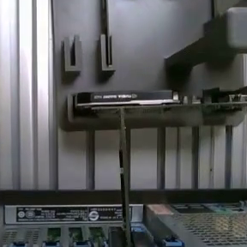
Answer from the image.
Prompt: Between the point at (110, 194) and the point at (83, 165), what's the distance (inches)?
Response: Just about 1.7 in.

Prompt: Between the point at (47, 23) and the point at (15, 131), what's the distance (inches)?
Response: Just about 4.6 in.

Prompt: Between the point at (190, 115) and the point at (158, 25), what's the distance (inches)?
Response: Just about 4.0 in.

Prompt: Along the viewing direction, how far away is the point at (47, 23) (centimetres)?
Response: Approximately 35.4 cm.

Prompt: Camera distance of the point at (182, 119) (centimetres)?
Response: 37.4 cm, roughly.

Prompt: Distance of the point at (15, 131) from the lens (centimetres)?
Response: Depth: 34.8 cm.

